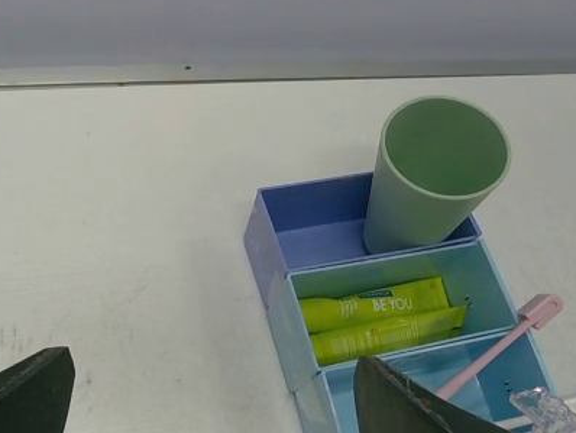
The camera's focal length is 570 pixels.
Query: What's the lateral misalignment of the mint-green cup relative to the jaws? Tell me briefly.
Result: Should be 0.163 m to the right.
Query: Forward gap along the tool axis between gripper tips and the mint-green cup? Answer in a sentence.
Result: I'd say 0.282 m.
